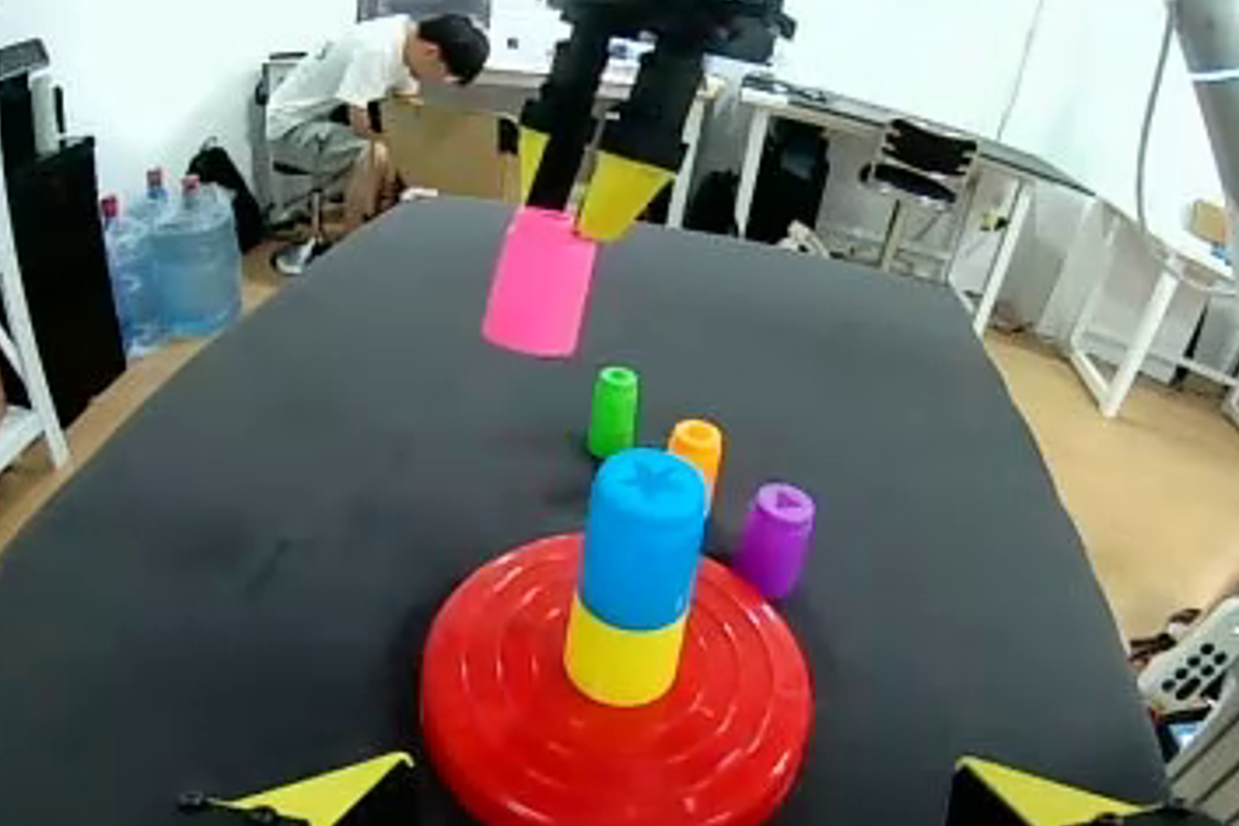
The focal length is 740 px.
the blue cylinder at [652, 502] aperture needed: 40 mm
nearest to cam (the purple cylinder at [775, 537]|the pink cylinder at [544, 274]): The pink cylinder
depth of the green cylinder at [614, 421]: 450 mm
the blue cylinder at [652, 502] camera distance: 241 mm
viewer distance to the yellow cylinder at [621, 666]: 279 mm
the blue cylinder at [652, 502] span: 64 mm
